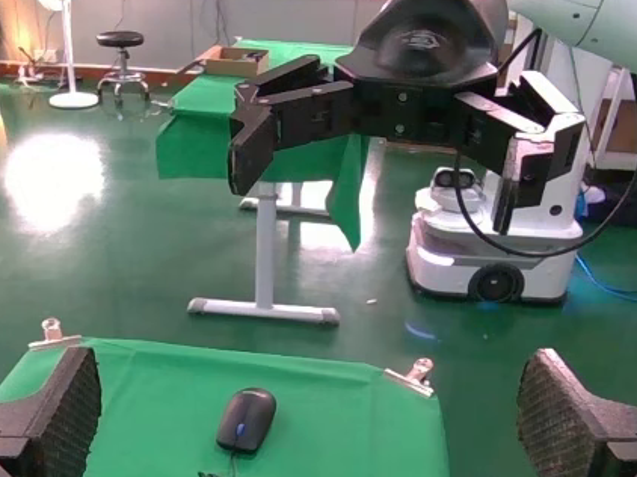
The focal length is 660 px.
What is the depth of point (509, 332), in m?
2.34
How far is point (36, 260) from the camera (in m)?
2.77
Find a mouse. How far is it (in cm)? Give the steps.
Pixel: (246, 420)
Edges: (223, 412), (269, 428)
Span in pixels = √((269 − 223)² + (428 − 412)²) = 49 px
True span ≈ 5.9 cm
Depth = focal length × true span / span in pixels = 660 × 5.9 / 49 = 79.5 cm
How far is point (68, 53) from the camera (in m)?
4.73
